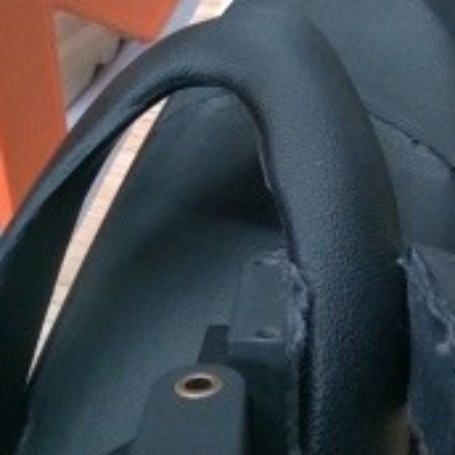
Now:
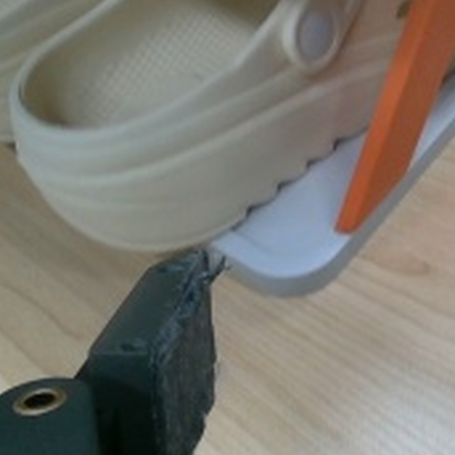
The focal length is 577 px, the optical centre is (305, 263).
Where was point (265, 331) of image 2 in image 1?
out of view
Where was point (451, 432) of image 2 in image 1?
hidden
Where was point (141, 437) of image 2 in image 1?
on the gripper
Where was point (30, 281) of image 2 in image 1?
out of view
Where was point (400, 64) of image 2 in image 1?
out of view
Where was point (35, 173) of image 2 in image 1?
out of view
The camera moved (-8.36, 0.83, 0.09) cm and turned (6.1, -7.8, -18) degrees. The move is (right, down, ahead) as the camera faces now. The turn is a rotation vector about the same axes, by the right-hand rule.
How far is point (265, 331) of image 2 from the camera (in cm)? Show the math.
In image 1: out of view, so can't triangulate
Depth by eye ≈ 20.2 cm
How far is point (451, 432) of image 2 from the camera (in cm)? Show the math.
In image 1: hidden, so can't triangulate
Depth by eye ≈ 17.4 cm
